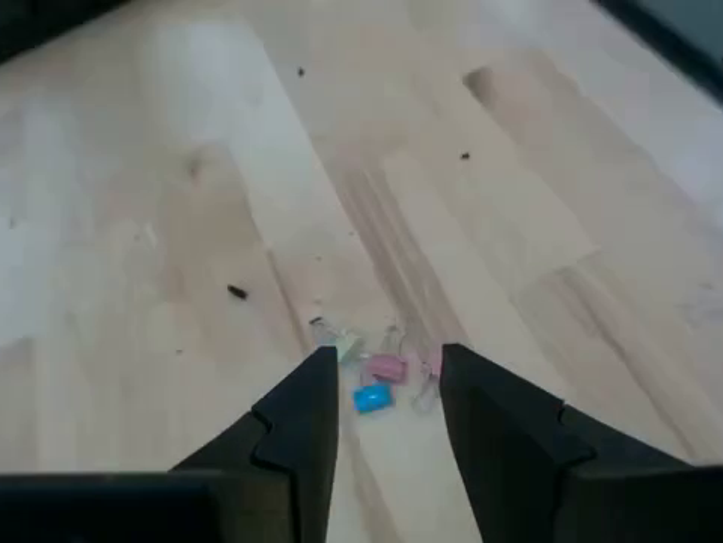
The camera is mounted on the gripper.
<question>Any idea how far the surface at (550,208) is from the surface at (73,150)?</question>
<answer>0.304 meters</answer>
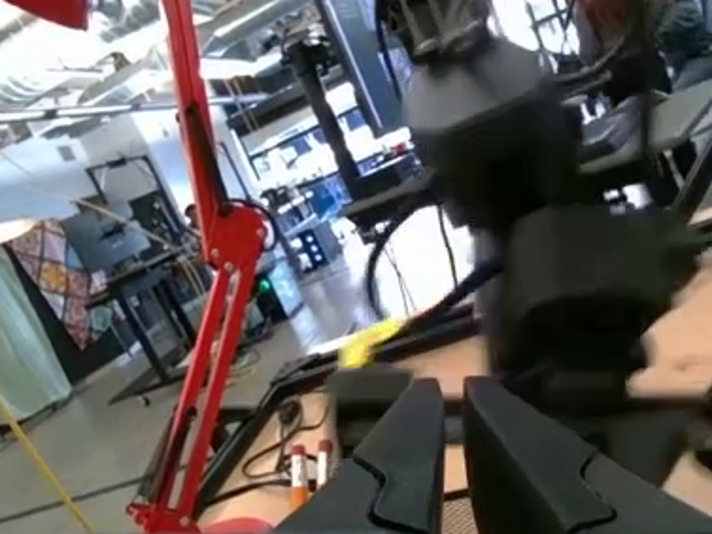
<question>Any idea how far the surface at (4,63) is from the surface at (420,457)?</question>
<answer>5.343 meters</answer>
